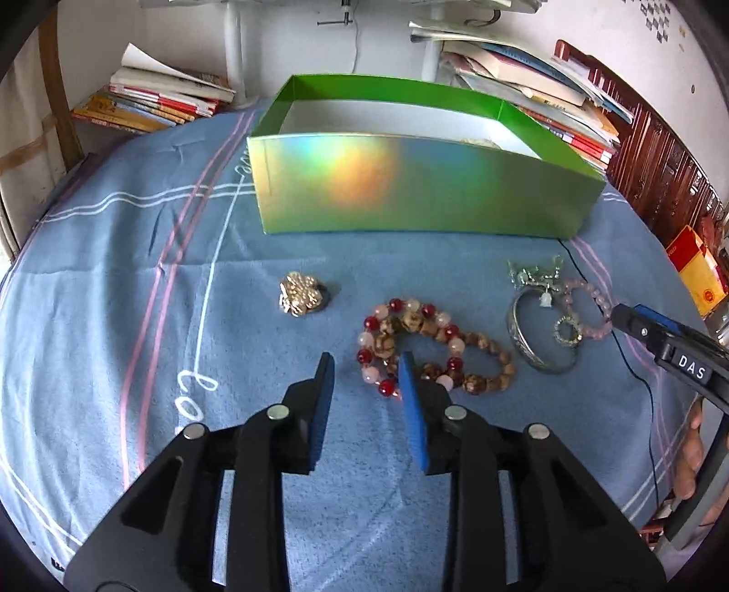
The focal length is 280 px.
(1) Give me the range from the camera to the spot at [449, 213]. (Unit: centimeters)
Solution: 18.2 centimeters
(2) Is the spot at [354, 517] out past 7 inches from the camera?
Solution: No
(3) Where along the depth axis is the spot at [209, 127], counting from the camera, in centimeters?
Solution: 30.2 centimeters
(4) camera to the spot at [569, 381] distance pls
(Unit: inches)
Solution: 5.2 inches
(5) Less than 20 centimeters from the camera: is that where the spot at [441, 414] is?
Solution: Yes
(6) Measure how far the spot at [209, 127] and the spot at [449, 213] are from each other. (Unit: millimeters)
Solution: 348 millimeters
